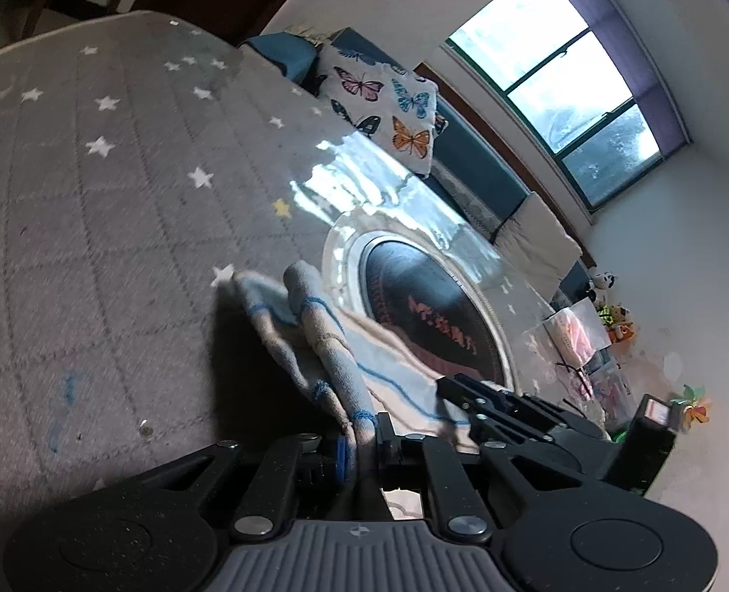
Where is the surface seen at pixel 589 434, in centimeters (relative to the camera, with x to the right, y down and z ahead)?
(18.8, 11.0, 24.7)

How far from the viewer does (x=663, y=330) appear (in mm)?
1804

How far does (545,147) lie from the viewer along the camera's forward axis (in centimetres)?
248.8

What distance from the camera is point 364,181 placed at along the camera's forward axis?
18.19 inches

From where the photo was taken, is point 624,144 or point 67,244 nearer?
point 67,244

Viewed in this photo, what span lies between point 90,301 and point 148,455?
8.6 centimetres

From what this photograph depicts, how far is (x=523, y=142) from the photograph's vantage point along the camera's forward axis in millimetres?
2363

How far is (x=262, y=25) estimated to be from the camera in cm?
149.9

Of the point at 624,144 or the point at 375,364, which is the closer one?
the point at 375,364

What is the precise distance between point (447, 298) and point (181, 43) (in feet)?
1.687

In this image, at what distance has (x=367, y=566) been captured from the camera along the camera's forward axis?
4.9 cm

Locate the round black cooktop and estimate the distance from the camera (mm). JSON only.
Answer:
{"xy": [428, 316], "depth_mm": 379}

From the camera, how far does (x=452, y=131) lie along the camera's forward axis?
5.784 feet

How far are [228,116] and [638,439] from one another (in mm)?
455

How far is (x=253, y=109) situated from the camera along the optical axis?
1.259ft

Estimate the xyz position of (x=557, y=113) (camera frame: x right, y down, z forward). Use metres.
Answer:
(1.488, -1.468, 2.321)

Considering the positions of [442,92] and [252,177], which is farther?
[442,92]

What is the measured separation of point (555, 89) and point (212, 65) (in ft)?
9.073

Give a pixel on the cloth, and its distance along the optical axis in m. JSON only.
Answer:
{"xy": [334, 360], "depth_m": 0.159}
